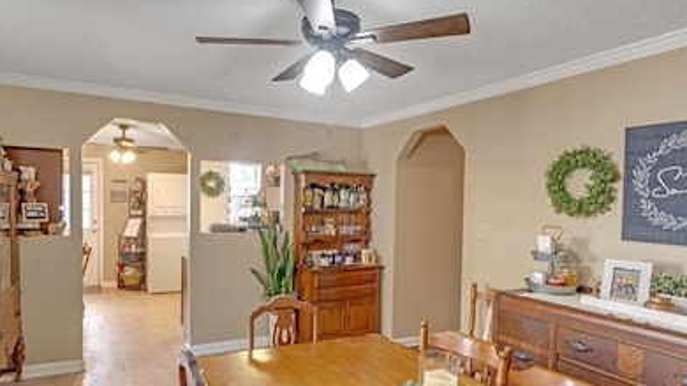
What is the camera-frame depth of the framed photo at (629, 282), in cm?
257.8
